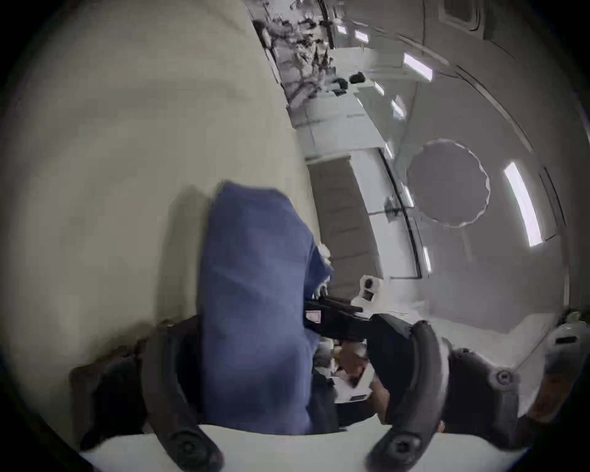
The camera sees the spot at (412,171) at a depth of 132 centimetres.
The Euclidean distance from the spot at (390,109) to the spot at (320,118) measures 645 centimetres.
Ranking the spot at (390,109) and the spot at (352,145) by depth, the farther comes out as the spot at (390,109).
Measured from the camera, the farther of the spot at (320,118) and the spot at (403,106) is the spot at (403,106).
The spot at (315,127) sits 293 centimetres from the camera.
distance from the spot at (315,127) to the spot at (403,106) is roughly 611 centimetres
The distance from the camera to the spot at (337,184) comes out to 120 centimetres.
